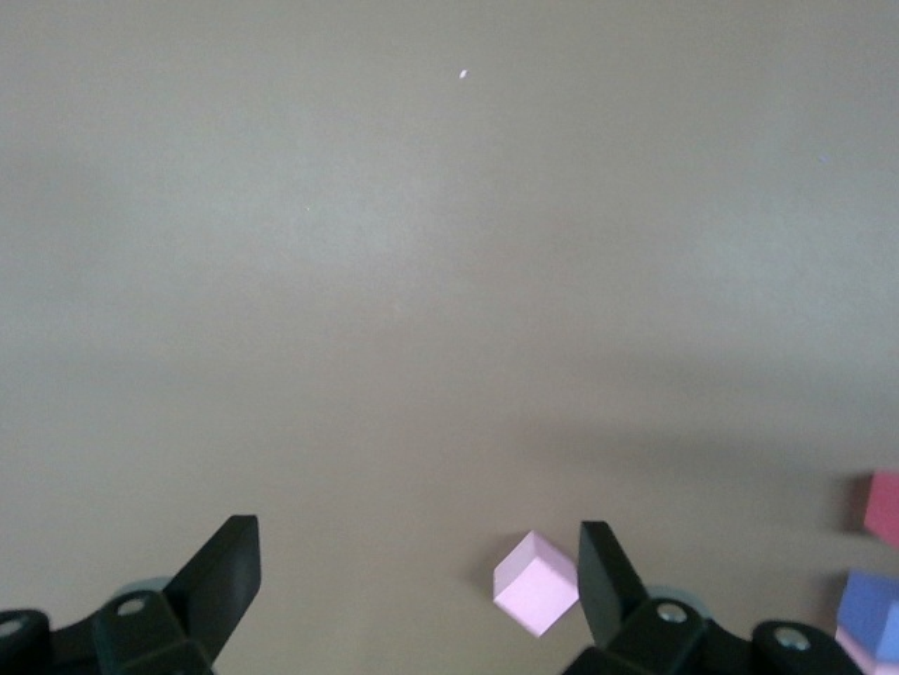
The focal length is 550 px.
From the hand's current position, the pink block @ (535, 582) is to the right.
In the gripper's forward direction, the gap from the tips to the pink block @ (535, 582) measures 350 millimeters.
